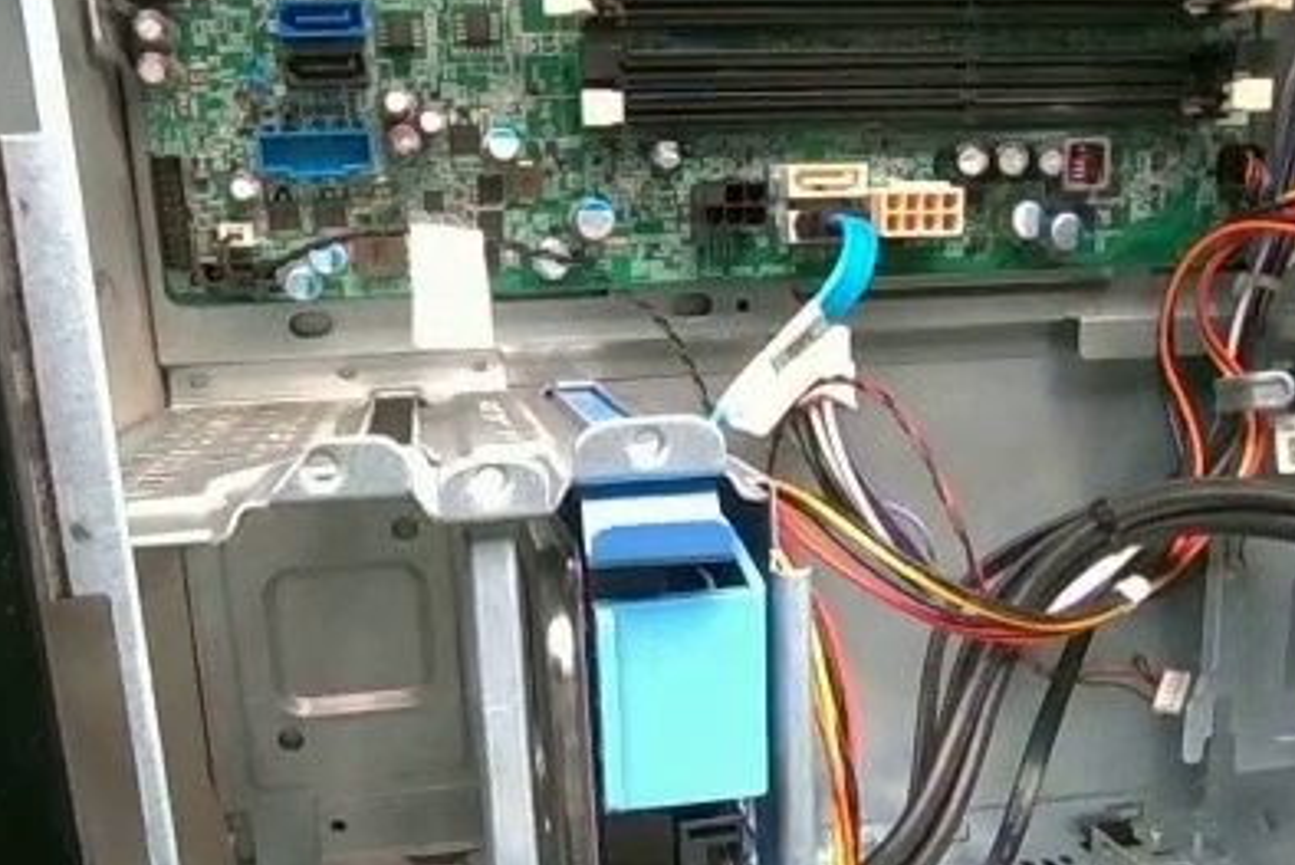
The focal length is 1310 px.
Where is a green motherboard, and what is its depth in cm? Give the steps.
Pixel: (566, 21)
Opposite edges: (129, 46), (1240, 46)
Apparent span = 1240 − 129 = 1111 px
Physical span ≈ 23.6 cm
Depth = focal length × physical span ÷ apparent span = 1310 × 23.6 ÷ 1111 = 27.8 cm
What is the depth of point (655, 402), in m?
0.302
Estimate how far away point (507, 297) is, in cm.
28.6
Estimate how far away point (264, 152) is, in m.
0.267
